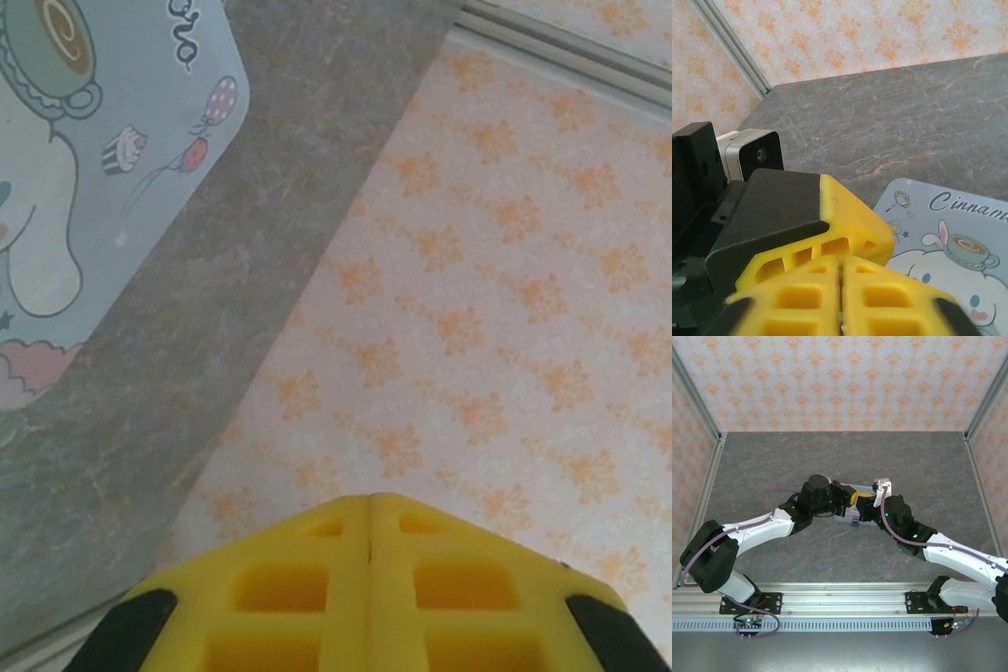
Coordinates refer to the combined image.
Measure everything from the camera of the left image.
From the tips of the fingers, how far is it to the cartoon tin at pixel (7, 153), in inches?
4.4
